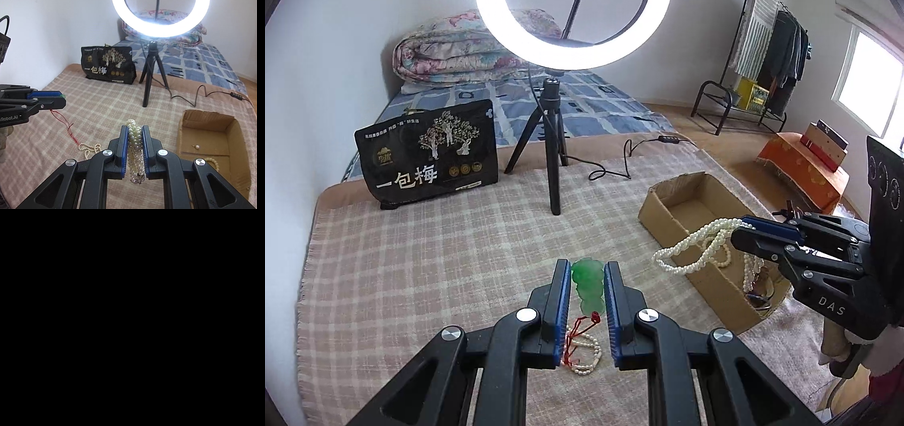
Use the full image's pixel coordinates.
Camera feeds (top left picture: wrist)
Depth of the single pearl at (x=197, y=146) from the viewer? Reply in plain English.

The single pearl at (x=197, y=146) sits 25.2 centimetres from the camera.

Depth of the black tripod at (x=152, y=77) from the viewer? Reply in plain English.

The black tripod at (x=152, y=77) sits 36.0 centimetres from the camera.

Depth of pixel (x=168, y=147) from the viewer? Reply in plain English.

Pixel (x=168, y=147) sits 26.9 centimetres from the camera.

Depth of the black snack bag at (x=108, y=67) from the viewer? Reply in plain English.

The black snack bag at (x=108, y=67) sits 45.9 centimetres from the camera.

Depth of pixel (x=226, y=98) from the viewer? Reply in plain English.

Pixel (x=226, y=98) sits 37.6 centimetres from the camera.

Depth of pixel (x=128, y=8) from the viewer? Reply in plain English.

Pixel (x=128, y=8) sits 25.8 centimetres from the camera.

